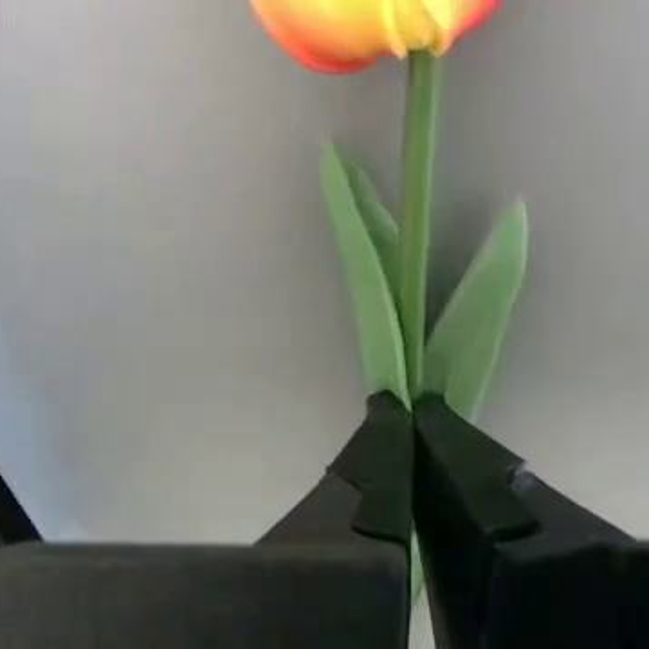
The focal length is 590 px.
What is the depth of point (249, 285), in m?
0.092
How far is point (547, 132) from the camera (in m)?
0.083
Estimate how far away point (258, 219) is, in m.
0.087
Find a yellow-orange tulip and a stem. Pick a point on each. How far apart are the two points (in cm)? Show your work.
Yellow-orange tulip: at (338, 35), depth ≈ 7.2 cm
Stem: at (426, 65), depth ≈ 7.6 cm
Difference across the image ≈ 1.2 cm
Depth difference = 7.6 − 7.2 = 0.4 cm
Distance = √(difference across the image² + depth difference²) = √(1.2² + 0.4²) = 1.3 cm
